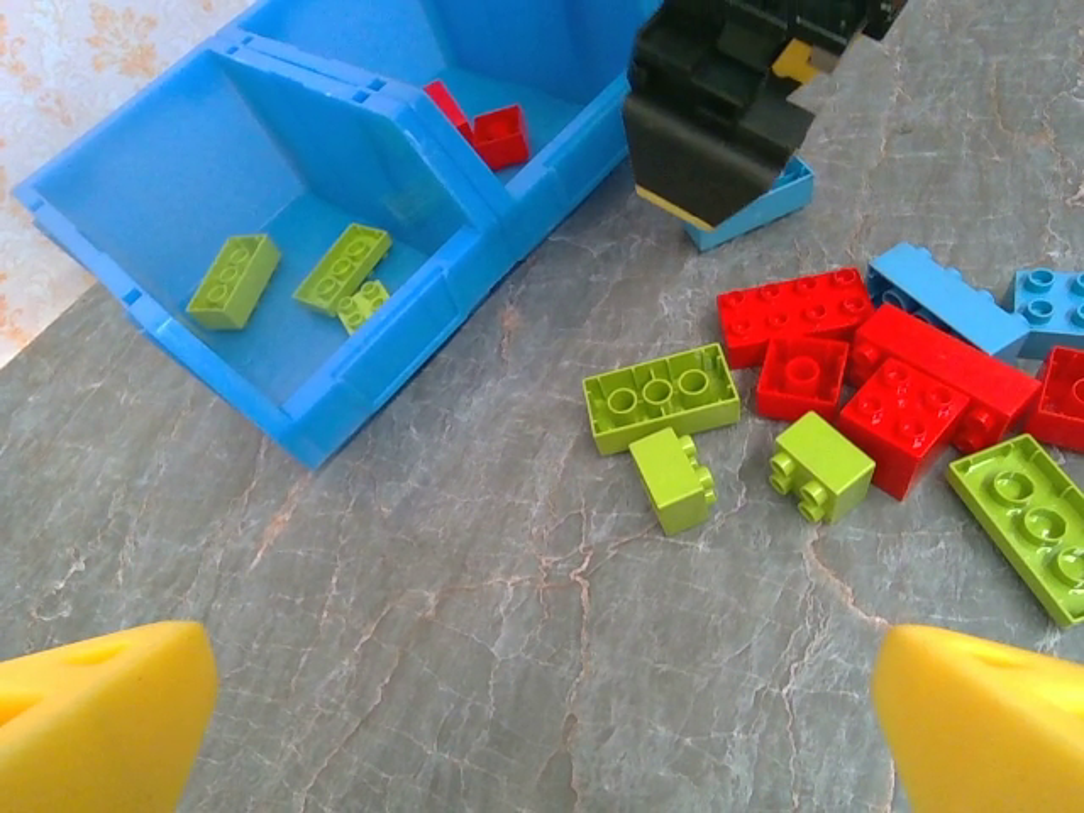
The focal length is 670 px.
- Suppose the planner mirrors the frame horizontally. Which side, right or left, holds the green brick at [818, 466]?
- left
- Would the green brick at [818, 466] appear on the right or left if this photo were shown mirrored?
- left
